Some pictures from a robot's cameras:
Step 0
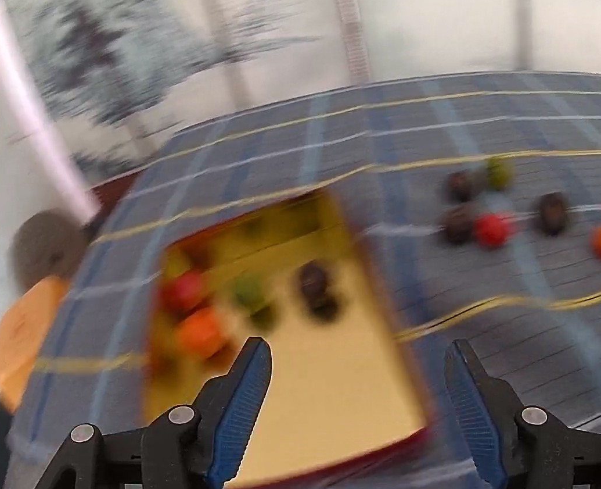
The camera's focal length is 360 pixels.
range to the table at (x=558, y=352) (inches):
7.1
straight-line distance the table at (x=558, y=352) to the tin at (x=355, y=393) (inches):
5.6
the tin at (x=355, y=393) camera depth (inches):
9.0
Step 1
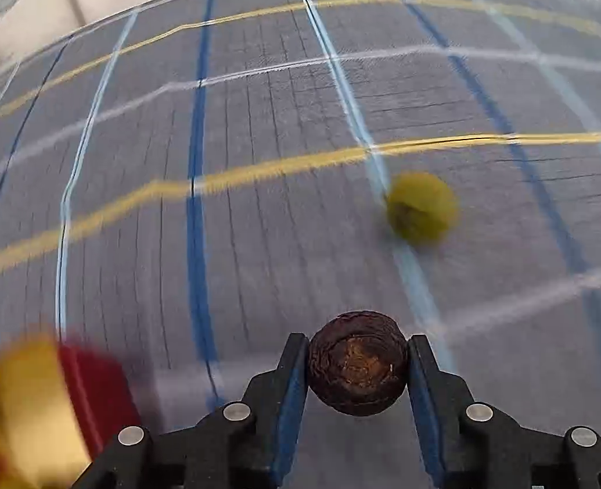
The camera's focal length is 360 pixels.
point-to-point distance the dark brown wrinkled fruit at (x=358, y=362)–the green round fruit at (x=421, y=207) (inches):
3.3
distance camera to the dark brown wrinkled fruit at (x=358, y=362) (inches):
4.0
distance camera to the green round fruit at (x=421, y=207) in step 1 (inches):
6.1
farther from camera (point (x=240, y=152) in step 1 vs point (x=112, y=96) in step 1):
point (x=112, y=96) in step 1
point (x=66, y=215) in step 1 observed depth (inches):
8.2
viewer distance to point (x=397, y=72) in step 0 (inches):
36.1
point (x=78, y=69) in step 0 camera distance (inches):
45.0
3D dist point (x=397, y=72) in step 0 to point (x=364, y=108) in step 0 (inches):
18.7
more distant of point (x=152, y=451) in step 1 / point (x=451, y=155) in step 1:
point (x=451, y=155) in step 1
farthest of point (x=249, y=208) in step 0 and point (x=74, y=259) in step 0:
point (x=74, y=259) in step 0
